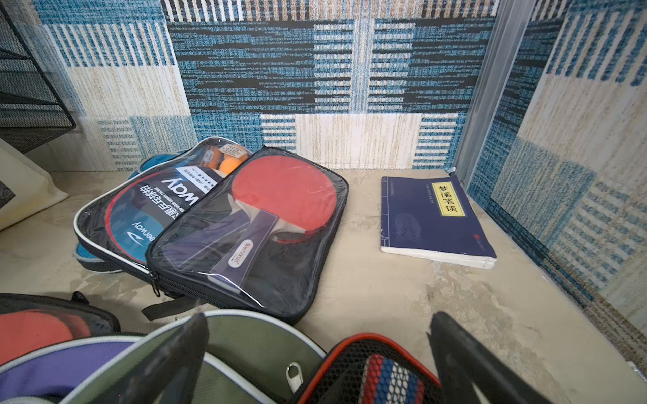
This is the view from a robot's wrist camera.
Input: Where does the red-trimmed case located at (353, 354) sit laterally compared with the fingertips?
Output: 0.02 meters to the right to line up with the red-trimmed case located at (353, 354).
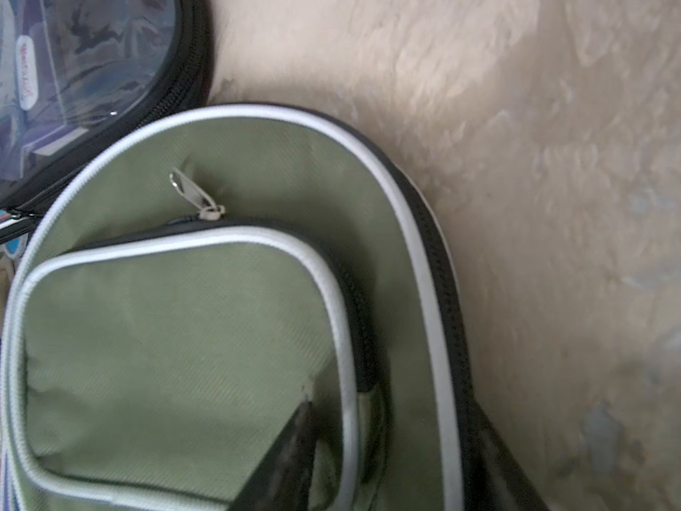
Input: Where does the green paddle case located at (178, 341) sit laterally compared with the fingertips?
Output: 0.06 meters to the left to line up with the green paddle case located at (178, 341).
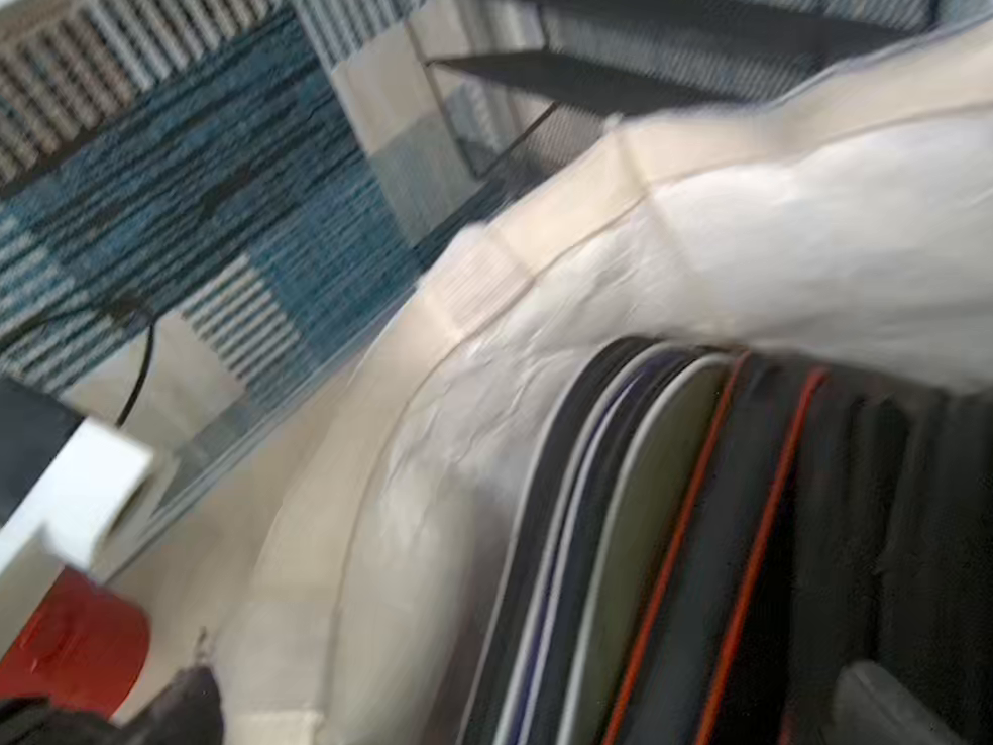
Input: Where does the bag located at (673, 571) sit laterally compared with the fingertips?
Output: 0.05 meters to the right to line up with the bag located at (673, 571).
